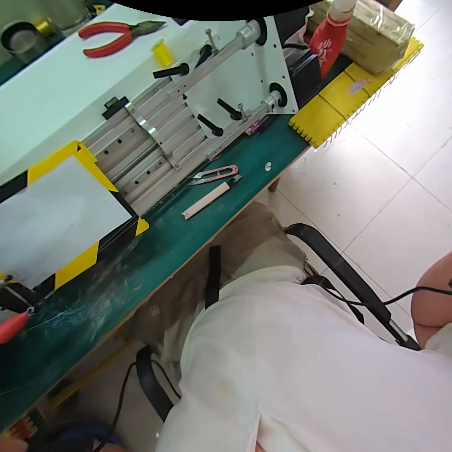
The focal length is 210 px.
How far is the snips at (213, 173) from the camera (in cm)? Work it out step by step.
Edges: (191, 180), (238, 169)
Physical size across the view: about 9.5 cm
Size in the image = sqrt((238 - 191)^2 + (180 - 169)^2) = 48 px
Distance from the camera = focal length * physical size / size in the image = 210 * 9.5 / 48 = 41.6 cm
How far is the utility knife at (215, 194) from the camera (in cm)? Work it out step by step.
Edges: (183, 217), (241, 175)
Physical size across the view: about 13.5 cm
Size in the image = sqrt((241 - 183)^2 + (217 - 175)^2) = 72 px
Distance from the camera = focal length * physical size / size in the image = 210 * 13.5 / 72 = 39.4 cm
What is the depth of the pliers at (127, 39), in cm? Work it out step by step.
Edges: (85, 39), (161, 21)
Physical size across the view: about 11.6 cm
Size in the image = sqrt((161 - 85)^2 + (39 - 21)^2) = 78 px
Distance from the camera = focal length * physical size / size in the image = 210 * 11.6 / 78 = 31.2 cm
